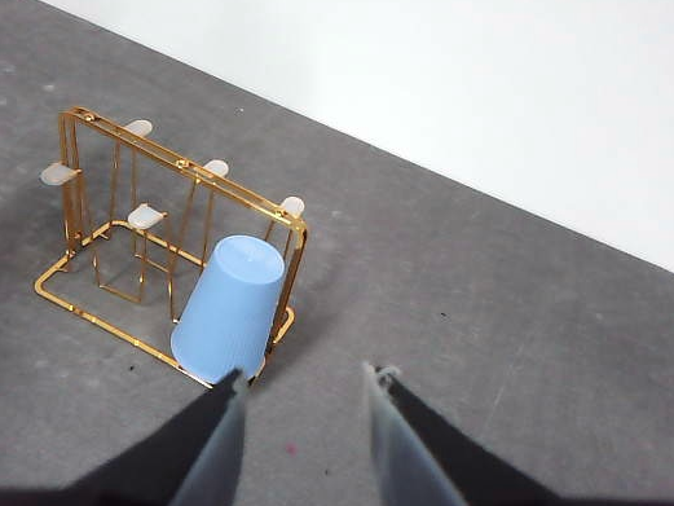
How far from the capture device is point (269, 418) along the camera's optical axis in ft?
1.677

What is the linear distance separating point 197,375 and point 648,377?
0.522 m

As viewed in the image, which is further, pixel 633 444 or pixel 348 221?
pixel 348 221

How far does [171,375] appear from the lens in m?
0.512

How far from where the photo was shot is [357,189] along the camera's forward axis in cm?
79.3

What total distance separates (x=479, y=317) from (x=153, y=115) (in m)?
0.493

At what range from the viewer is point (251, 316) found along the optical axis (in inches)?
17.30

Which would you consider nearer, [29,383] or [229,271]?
[229,271]

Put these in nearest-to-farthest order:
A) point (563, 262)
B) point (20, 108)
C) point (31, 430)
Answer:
point (31, 430) → point (20, 108) → point (563, 262)

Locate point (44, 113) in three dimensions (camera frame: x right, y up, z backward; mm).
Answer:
(-361, 173, -718)

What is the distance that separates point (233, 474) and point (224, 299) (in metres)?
0.328

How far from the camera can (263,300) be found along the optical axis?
43.5 centimetres

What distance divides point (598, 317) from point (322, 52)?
0.510m

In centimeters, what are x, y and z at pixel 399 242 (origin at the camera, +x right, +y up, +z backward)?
(7.8, 1.3, -73.8)

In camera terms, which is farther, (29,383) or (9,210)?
(9,210)

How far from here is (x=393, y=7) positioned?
768 mm

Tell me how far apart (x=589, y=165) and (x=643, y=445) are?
37.9cm

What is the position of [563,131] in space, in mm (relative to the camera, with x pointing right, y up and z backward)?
(301, 162, -798)

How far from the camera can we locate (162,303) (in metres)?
0.566

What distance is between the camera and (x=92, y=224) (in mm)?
613

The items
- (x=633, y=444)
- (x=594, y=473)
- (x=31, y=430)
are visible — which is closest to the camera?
(x=31, y=430)

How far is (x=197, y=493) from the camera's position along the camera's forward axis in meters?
0.087

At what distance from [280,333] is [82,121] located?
0.856 ft
